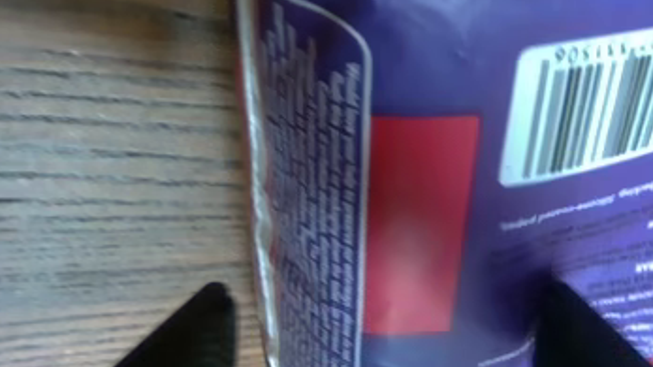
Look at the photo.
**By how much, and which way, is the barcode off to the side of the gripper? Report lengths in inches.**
The left/right gap between the gripper fingers and the barcode measures 1.3 in right.

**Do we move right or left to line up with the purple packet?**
In this image, the purple packet sits on the gripper's right.

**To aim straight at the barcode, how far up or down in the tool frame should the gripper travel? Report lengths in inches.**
In the gripper's frame, the barcode sits relative to its pointing line, up or down, at 1.5 in up.

